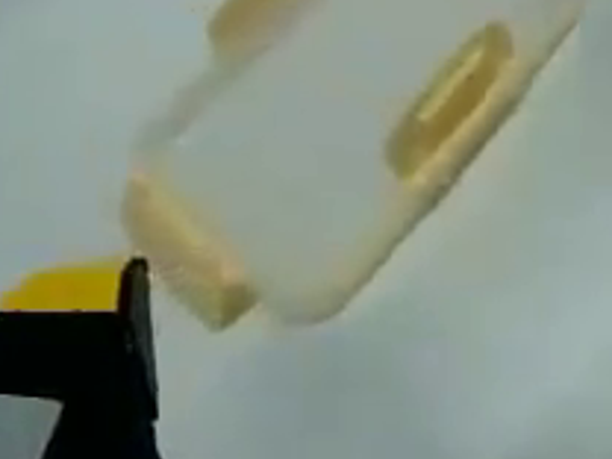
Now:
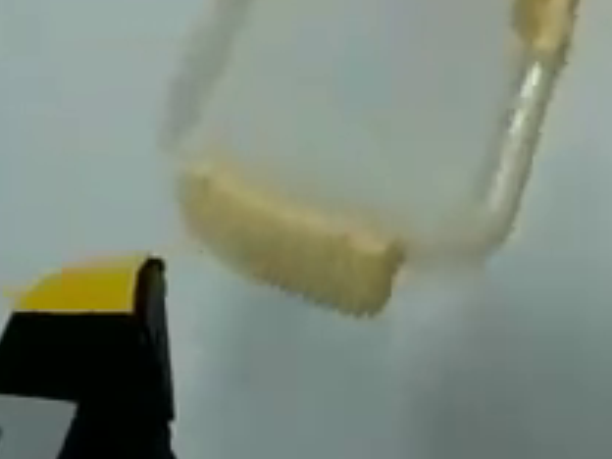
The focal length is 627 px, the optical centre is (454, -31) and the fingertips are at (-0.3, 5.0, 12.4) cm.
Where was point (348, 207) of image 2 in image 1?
[228, 245]
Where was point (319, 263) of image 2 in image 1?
[196, 276]
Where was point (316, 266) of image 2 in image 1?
[194, 278]
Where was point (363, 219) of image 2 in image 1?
[235, 258]
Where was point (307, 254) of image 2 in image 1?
[191, 266]
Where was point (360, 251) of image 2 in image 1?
[224, 280]
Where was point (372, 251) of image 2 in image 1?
[231, 283]
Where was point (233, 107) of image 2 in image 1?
[188, 148]
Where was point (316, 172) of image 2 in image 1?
[224, 216]
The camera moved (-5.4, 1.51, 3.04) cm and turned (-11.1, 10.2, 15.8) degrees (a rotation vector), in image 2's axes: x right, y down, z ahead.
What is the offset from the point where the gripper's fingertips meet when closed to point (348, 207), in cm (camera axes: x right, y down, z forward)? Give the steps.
Same point in image 1: (228, 245)
Lens distortion: too large to triangulate
Depth by eye ~ 15.5 cm
Right of the camera ~ -2.8 cm
Down from the camera ~ 6.3 cm
From the fingertips = (right, down, depth) - fingertips = (-2.8, 6.3, 15.5) - (-0.3, 5.0, 12.4) = (-2.5, 1.3, 3.1) cm
Between the fingers? no
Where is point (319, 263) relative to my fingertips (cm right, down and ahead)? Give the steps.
Same point in image 1: (196, 276)
Lens distortion: too large to triangulate
Depth by eye ~ 14.0 cm
Right of the camera ~ -3.3 cm
Down from the camera ~ 7.3 cm
From the fingertips = (right, down, depth) - fingertips = (-3.3, 7.3, 14.0) - (-0.3, 5.0, 12.4) = (-3.0, 2.3, 1.6) cm
Between the fingers? no
